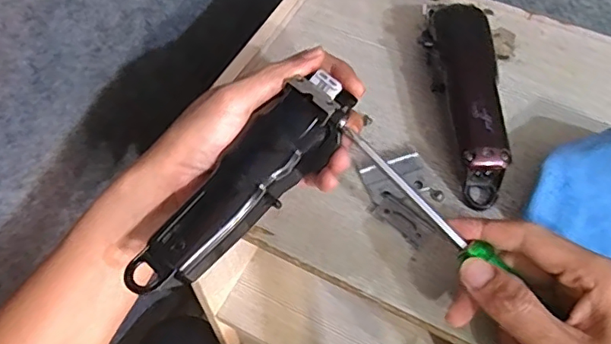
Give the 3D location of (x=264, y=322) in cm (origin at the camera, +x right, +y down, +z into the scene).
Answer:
(-4.6, 16.9, 61.6)

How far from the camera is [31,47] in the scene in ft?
1.405

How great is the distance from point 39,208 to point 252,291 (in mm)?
248

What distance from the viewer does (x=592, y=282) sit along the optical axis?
0.272 metres

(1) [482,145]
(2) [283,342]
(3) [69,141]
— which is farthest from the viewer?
(2) [283,342]

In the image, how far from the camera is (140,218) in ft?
1.162

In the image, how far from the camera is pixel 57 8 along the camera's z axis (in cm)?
43.9

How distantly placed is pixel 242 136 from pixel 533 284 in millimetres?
193

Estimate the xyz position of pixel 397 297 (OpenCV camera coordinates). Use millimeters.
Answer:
(58, 79, 348)

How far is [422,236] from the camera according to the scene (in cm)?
37.2

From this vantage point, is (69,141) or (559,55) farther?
(69,141)

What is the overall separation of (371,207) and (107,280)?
0.598ft

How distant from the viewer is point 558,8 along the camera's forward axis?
0.508m

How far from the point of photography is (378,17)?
0.487 m

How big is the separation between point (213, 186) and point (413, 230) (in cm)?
13.9

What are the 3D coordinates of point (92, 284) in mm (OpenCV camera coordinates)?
(-138, 73, 354)

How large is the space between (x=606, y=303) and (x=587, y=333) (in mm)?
18

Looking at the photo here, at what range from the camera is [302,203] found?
1.287ft

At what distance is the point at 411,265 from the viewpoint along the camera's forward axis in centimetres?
36.0

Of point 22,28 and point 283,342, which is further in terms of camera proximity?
point 283,342

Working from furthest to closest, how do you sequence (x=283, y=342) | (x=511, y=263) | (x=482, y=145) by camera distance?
(x=283, y=342)
(x=482, y=145)
(x=511, y=263)

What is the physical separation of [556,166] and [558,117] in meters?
0.078

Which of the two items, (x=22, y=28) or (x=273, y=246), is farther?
(x=22, y=28)
